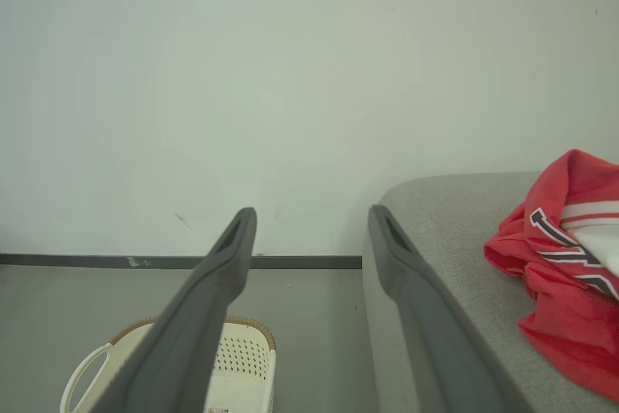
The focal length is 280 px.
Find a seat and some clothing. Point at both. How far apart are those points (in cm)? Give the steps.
Seat: pixel (445, 229), depth ≈ 34.6 cm
Clothing: pixel (589, 269), depth ≈ 18.2 cm
Gap across the image ≈ 2.0 cm
Depth gap = 34.6 - 18.2 = 16.4 cm
Total distance = sqrt(gap across the image^2 + depth gap^2) = sqrt(2.0^2 + 16.4^2) = 16.5 cm
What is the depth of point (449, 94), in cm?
50.2
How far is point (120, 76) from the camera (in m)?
0.548
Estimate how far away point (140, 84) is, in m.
0.553
